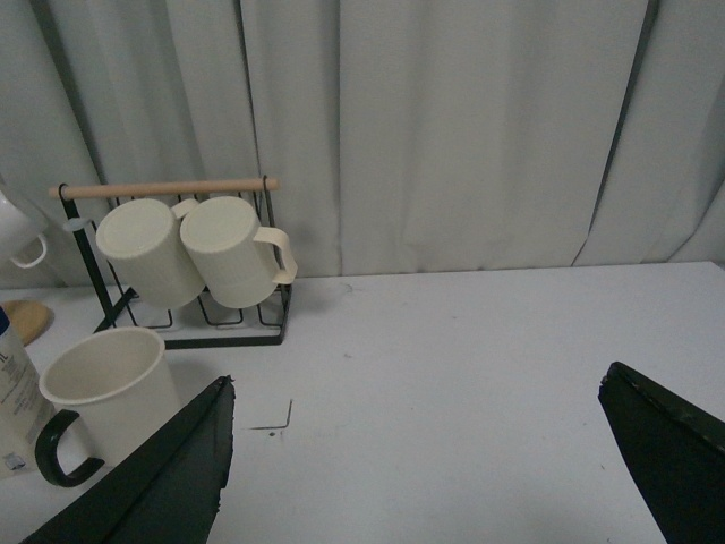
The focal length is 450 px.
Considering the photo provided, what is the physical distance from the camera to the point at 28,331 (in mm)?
538

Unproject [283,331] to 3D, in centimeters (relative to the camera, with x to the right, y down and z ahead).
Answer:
(-9.4, 6.4, 53.6)

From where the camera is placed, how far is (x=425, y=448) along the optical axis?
1.294 feet

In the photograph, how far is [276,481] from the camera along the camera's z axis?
371 mm

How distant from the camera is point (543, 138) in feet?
1.745

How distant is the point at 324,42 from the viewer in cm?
47.0

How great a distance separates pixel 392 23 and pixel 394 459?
0.420 metres

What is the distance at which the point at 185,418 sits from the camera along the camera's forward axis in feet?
0.270

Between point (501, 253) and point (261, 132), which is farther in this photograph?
point (501, 253)

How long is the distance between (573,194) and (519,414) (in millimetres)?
305

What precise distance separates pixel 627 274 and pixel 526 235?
163 millimetres

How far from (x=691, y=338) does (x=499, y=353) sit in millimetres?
229

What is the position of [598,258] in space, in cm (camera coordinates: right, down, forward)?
(33.9, -2.7, 64.7)

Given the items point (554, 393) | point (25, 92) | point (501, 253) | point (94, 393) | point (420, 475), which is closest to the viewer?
point (420, 475)

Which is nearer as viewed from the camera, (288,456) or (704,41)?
(288,456)

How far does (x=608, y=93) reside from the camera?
1.630 ft

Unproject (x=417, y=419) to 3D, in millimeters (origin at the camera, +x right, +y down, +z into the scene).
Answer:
(51, 133, 421)

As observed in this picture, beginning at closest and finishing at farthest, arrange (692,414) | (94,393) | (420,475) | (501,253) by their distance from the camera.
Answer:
(692,414) → (420,475) → (94,393) → (501,253)

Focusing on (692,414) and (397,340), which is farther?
(397,340)

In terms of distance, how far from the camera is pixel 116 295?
1.963 feet

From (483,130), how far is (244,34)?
0.282m

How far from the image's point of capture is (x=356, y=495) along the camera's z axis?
14.07 inches

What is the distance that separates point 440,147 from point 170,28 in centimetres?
31.5
